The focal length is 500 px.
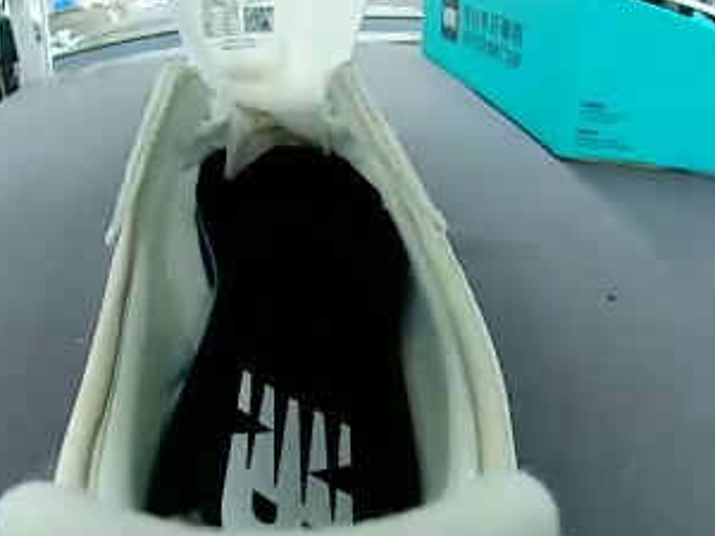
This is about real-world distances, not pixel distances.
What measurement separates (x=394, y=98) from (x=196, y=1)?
1.148ft

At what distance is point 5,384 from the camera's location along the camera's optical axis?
169 mm

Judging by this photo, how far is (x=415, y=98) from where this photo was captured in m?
0.469

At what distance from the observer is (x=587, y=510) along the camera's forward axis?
13.6 centimetres

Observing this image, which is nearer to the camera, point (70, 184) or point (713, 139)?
point (70, 184)

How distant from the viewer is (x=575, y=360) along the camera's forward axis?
0.190m

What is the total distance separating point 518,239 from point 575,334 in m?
0.074

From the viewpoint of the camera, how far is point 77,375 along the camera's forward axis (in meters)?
0.175

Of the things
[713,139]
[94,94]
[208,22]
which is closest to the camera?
[208,22]

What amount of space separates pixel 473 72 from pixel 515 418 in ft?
1.406

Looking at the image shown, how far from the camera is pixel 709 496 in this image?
13.6cm

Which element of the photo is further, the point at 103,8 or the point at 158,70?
the point at 103,8

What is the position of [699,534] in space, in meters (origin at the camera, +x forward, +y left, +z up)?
(0.124, -0.121, -0.083)

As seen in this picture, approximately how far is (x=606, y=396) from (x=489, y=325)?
0.058 metres

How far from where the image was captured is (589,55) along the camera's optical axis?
0.315 m

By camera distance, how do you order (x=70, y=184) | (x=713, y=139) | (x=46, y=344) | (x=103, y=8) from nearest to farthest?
(x=46, y=344)
(x=70, y=184)
(x=713, y=139)
(x=103, y=8)

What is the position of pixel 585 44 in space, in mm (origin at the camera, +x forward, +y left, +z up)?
(310, -165, 166)

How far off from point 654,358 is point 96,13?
4.335 metres

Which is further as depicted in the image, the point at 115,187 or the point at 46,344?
the point at 115,187

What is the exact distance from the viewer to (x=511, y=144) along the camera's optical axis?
38.2 cm

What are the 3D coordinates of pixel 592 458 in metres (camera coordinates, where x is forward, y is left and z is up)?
(0.152, -0.084, -0.063)

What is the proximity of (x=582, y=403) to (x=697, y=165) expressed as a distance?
0.347 metres

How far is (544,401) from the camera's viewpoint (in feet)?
0.568
